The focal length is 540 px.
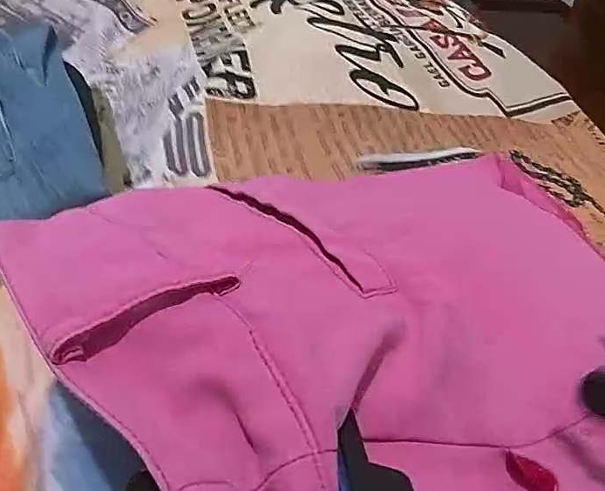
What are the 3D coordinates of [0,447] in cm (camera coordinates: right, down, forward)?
(-15.0, 9.9, 22.1)

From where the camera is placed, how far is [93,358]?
0.378ft

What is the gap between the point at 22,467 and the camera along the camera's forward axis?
0.214 meters

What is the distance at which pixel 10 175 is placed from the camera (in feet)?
1.014

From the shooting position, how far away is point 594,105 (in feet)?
5.215

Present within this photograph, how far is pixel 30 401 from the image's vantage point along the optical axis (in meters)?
0.240

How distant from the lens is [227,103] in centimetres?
38.3

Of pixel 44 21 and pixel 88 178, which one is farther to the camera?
pixel 44 21

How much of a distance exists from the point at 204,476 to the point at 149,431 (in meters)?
0.015

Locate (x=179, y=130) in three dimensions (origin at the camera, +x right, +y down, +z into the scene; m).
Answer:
(-0.084, -0.081, 0.357)

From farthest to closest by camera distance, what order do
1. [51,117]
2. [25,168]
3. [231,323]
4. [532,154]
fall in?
[532,154] → [51,117] → [25,168] → [231,323]

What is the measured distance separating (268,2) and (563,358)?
0.513 m

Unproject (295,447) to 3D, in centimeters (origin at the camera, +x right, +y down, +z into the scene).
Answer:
(-0.1, 4.0, 10.1)

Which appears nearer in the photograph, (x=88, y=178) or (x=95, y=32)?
(x=88, y=178)

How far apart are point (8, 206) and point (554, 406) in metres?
0.314

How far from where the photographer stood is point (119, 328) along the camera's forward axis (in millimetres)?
121

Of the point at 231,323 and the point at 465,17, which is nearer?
the point at 231,323

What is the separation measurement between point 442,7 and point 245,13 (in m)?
0.232

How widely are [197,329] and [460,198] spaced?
0.196m

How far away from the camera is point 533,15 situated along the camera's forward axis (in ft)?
6.755

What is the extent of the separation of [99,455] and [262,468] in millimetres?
129

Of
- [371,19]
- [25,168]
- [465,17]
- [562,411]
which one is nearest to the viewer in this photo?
[562,411]

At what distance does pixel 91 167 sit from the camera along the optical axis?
323mm
